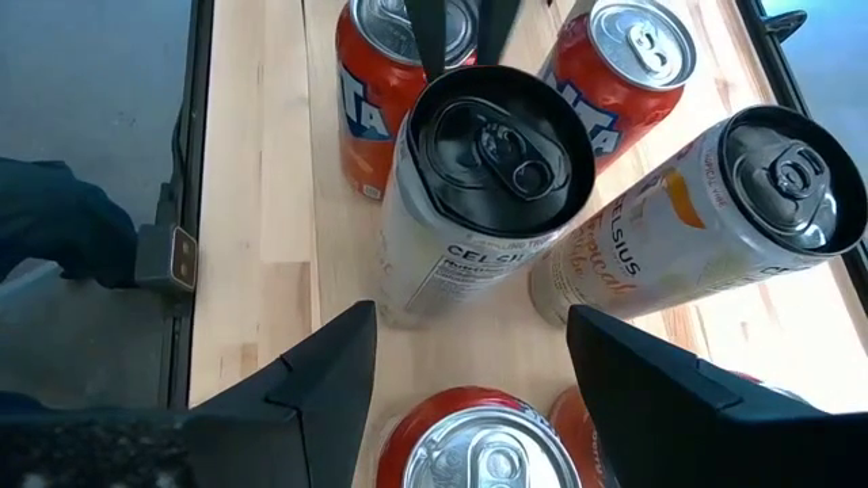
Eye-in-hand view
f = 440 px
The lateral offset of the dark-topped can at x=492, y=178 from the gripper fingertips is 0.3 centimeters to the right.
Relative to the camera, the dark-topped can at x=492, y=178 sits at a depth of 11.5 centimeters.
The displacement from the fingertips to the orange can at x=571, y=420 in the end-effector frame is 5.4 centimeters to the right, 10.4 centimeters down and 7.8 centimeters forward.
Depth aside, aligning with the red can at x=619, y=67 needs a move of 6.6 centimeters to the right and 6.1 centimeters up.
Measured along the approach axis, the fingertips are short of the red can at x=619, y=67 by 10.9 centimeters.
